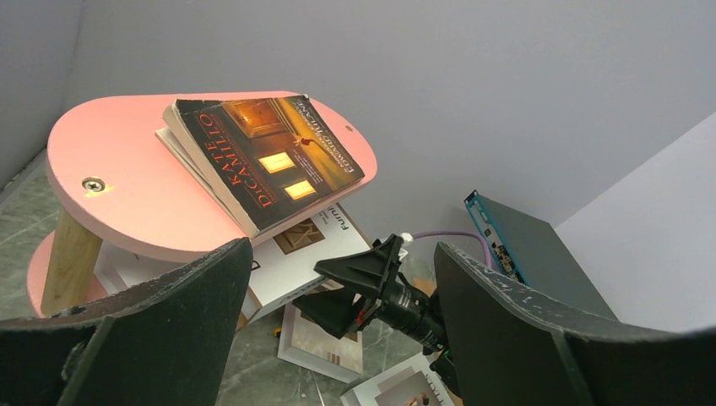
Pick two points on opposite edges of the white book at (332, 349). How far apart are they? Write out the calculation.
Real size ≈ 16.1 cm
Opposite edges: (281, 330), (362, 360)
Apparent size = √((362 - 281)² + (360 - 330)²) = 86 px
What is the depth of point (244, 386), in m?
0.572
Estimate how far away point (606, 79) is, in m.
0.756
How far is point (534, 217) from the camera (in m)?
0.959
